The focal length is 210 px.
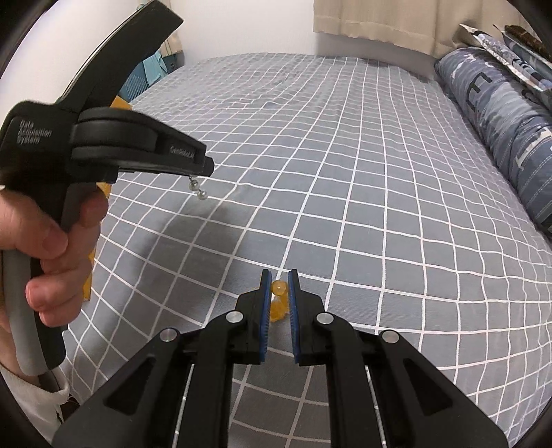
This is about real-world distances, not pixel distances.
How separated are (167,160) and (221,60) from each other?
116.0 cm

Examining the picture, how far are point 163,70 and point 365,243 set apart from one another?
1389 millimetres

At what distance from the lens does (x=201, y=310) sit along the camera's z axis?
17.5 centimetres

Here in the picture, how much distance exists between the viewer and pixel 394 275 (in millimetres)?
186

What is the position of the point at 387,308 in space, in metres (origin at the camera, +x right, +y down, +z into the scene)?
(0.096, 0.077, 0.167)

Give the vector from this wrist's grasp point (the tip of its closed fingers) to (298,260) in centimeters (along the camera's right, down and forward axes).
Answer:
(1.4, -0.2, 7.6)

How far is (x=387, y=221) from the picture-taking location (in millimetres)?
230

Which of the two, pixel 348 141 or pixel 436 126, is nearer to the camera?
pixel 348 141

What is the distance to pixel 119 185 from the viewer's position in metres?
0.300

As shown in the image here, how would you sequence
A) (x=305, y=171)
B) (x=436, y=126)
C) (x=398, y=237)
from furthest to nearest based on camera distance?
(x=436, y=126)
(x=305, y=171)
(x=398, y=237)

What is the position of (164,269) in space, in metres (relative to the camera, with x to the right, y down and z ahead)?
(-0.127, 0.049, 0.200)

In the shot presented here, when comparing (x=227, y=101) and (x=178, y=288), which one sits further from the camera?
(x=227, y=101)

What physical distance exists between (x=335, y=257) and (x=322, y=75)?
2.484 ft

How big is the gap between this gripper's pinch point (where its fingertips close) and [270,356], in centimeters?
7.5

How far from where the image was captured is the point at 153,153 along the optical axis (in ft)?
0.246

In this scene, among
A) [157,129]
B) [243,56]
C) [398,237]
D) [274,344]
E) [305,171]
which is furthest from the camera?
[243,56]

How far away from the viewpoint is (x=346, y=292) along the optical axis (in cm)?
18.1

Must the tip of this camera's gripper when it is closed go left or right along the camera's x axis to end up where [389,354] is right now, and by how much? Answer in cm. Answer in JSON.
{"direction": "right", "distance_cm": 3.3}

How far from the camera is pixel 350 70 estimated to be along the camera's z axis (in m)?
0.661

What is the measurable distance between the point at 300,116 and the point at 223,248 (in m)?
0.365

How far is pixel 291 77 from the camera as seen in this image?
66.3 cm

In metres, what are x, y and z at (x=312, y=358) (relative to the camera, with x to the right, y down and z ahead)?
(0.010, 0.045, 0.061)

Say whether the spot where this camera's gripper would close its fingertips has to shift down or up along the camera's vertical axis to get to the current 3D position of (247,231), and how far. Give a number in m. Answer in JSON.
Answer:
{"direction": "up", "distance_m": 0.029}

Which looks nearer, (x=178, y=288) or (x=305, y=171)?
(x=178, y=288)

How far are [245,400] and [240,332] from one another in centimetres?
11.7

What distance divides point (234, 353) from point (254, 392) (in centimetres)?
11.5

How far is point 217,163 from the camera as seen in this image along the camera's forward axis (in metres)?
0.321
